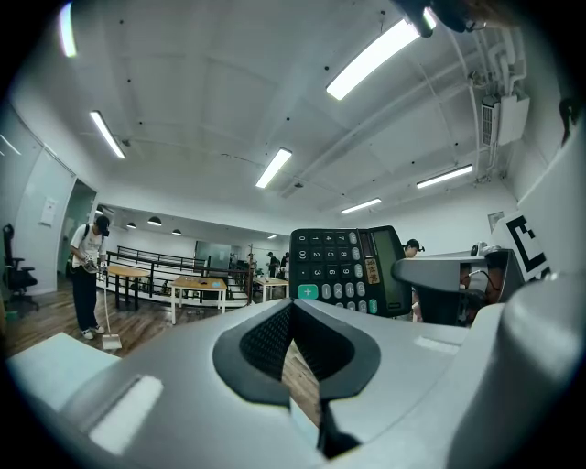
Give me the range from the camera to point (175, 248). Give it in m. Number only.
5.111
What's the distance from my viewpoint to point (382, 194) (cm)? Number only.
349.2
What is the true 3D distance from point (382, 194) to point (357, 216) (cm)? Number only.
150.2
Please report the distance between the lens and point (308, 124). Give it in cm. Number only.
203.6
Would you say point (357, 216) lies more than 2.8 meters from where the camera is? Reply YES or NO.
YES
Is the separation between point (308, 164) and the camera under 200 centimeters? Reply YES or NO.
NO
